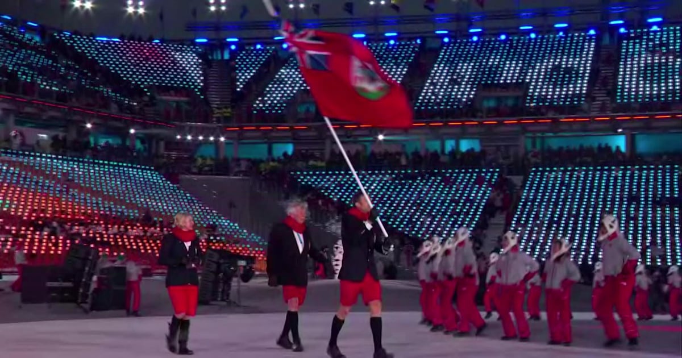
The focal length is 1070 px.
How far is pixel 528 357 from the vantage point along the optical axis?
1229 centimetres

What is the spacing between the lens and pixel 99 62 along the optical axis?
164ft

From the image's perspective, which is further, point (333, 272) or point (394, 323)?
point (333, 272)

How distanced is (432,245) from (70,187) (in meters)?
21.9

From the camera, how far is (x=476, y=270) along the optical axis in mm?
16266

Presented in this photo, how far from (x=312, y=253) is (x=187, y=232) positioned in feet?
4.89

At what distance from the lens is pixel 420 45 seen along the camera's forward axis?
178 feet

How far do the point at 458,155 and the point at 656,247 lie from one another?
11.5 meters

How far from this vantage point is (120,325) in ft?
59.0

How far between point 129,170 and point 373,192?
374 inches

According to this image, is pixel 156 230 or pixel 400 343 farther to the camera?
pixel 156 230

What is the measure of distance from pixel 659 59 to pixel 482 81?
8.02 meters

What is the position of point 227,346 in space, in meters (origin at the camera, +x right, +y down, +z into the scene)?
(-1.43, 2.11, 13.48)

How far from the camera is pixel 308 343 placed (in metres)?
14.3

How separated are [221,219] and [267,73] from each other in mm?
15490

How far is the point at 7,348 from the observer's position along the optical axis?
1288cm

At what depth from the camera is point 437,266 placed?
18047 millimetres

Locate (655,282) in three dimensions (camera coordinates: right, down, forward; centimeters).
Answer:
(807, 267, 2752)

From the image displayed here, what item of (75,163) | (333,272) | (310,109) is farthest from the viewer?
(310,109)

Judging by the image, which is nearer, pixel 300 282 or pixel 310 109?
pixel 300 282

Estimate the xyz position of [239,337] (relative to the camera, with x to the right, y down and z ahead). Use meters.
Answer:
(-1.43, 2.24, 15.09)

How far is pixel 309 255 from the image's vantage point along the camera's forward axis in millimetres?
12930

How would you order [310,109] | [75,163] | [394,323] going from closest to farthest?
[394,323] → [75,163] → [310,109]
